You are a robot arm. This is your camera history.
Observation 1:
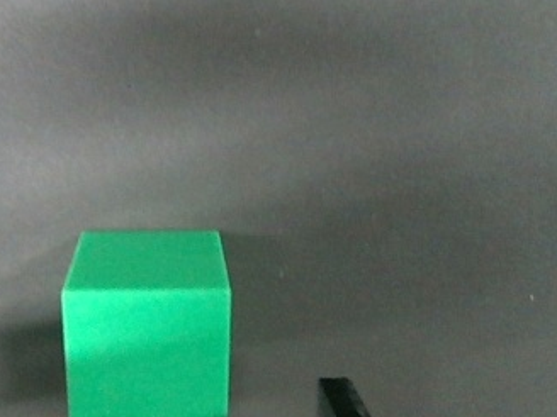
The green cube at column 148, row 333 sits 13.4 cm from the camera.
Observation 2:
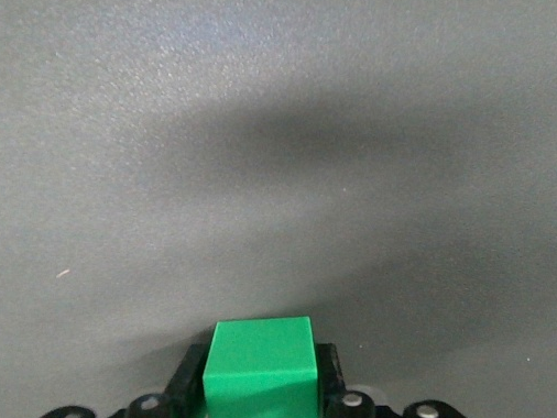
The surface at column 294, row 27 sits 13.5 cm from the camera.
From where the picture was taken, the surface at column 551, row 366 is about 16.2 cm away.
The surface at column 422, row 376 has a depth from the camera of 16.2 cm.
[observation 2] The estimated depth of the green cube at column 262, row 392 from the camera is 13.0 cm.
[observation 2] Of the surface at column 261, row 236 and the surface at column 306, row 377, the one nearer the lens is the surface at column 306, row 377.
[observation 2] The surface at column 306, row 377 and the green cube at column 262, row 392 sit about 1.4 cm from each other.
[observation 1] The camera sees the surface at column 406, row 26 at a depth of 15.7 cm.
